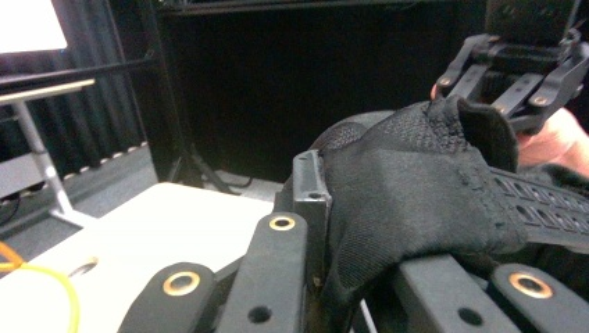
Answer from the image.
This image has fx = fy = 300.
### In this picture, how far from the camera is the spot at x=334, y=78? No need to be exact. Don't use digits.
one hundred twenty-one centimetres

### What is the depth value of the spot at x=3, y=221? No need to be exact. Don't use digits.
one hundred sixty-five centimetres

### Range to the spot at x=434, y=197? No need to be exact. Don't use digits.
seven centimetres

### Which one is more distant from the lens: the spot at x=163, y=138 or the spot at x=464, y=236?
the spot at x=163, y=138

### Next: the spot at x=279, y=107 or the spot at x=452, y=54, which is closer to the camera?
the spot at x=452, y=54

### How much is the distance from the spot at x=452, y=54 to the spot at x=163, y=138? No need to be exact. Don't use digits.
one hundred thirty-three centimetres

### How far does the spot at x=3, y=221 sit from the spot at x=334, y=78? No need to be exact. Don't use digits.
one hundred ninety-three centimetres

